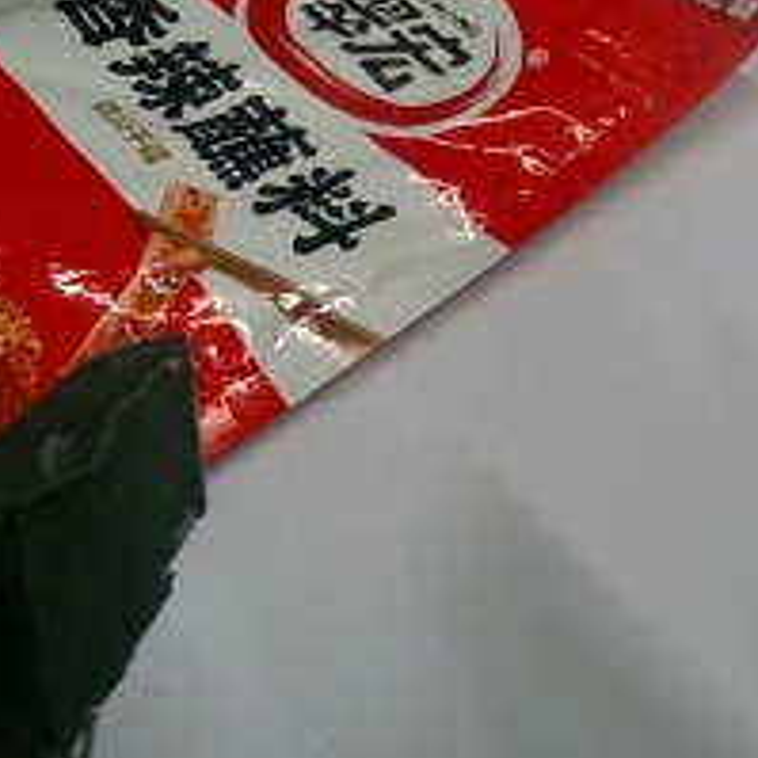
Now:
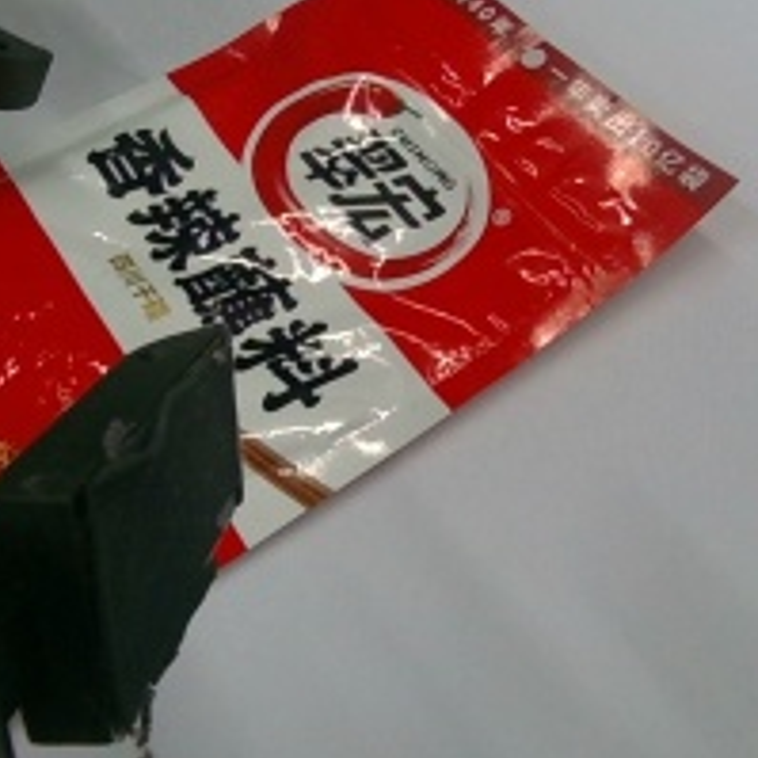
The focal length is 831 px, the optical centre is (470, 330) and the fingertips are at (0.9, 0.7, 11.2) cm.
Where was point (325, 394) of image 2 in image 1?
[363, 238]
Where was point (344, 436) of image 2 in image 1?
[390, 280]
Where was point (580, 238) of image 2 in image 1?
[625, 77]
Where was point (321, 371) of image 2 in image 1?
[355, 216]
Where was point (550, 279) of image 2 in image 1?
[596, 120]
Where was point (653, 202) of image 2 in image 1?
[701, 36]
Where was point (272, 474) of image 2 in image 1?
[312, 319]
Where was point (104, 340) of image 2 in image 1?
[96, 181]
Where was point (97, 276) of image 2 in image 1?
[79, 121]
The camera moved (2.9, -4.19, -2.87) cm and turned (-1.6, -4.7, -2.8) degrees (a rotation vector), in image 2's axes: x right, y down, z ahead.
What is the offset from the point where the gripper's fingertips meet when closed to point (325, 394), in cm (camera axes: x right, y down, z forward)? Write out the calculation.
Same point in image 1: (363, 238)
Lens distortion: small
Without the rotation = (363, 238) rotated by (1.6, 4.7, 2.8) degrees = (437, 212)
Parallax in y = 212 - 394 = -182 px
Pixels from centre = 212 - 330 = -118 px
Depth = (focal length · move down - pixels from centre · move ahead) / parallax = (831 · (-4.19) - (-118) · (-2.87)) / (-182) = (-3481.89 - 338.66) / (-182) = -3820.55 / (-182) = 21.0 cm
Right of the camera = (x - centre x) · depth / focal length = (325 - 470) · 21.0 / 831 = -3.7 cm
Down from the camera = (y - centre y) · depth / focal length = (394 - 330) · 21.0 / 831 = 1.6 cm
From the fingertips = (right, down, depth) - fingertips = (-3.7, 1.6, 21.0) - (0.9, 0.7, 11.2) = (-4.6, 0.9, 9.8) cm
Between the fingers? no
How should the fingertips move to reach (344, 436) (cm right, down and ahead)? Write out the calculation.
Same point in image 1: (390, 280)
Lens distortion: small
Without the rotation = (390, 280) rotated by (1.6, 4.7, 2.8) degrees = (461, 255)
Parallax in y = 255 - 436 = -181 px
Pixels from centre = 255 - 330 = -75 px
Depth = (focal length · move down - pixels from centre · move ahead) / parallax = (831 · (-4.19) - (-75) · (-2.87)) / (-181) = (-3481.89 - 215.25) / (-181) = -3697.14 / (-181) = 20.4 cm
Right of the camera = (x - centre x) · depth / focal length = (344 - 470) · 20.4 / 831 = -3.1 cm
Down from the camera = (y - centre y) · depth / focal length = (436 - 330) · 20.4 / 831 = 2.6 cm
From the fingertips = (right, down, depth) - fingertips = (-3.1, 2.6, 20.4) - (0.9, 0.7, 11.2) = (-4.0, 1.9, 9.2) cm
Between the fingers? no
